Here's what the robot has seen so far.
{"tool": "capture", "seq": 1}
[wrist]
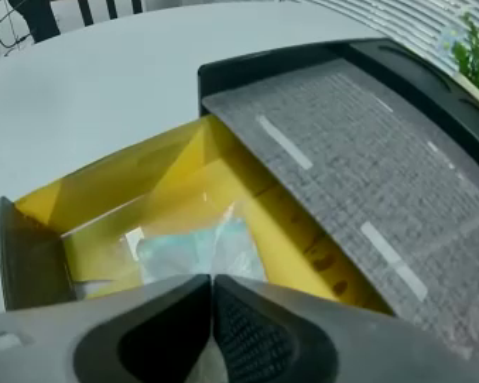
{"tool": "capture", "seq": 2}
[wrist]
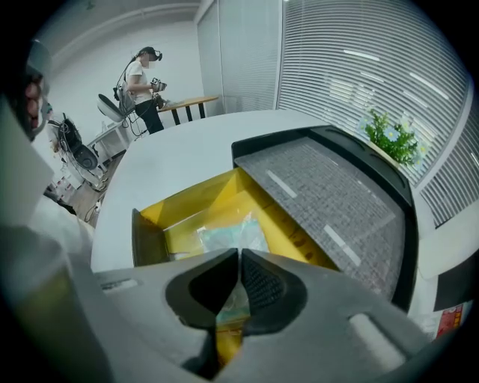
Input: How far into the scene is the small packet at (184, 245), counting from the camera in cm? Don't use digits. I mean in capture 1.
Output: Thirteen centimetres
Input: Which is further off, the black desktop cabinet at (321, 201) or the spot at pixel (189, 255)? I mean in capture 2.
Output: The spot at pixel (189, 255)
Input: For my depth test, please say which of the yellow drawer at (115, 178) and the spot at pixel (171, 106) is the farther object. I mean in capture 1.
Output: The spot at pixel (171, 106)
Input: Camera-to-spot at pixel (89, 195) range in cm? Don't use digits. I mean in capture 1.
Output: Eleven centimetres
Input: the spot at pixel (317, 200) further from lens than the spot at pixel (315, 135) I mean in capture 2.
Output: Nope
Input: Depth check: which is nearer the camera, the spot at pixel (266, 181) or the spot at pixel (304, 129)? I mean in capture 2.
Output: The spot at pixel (266, 181)
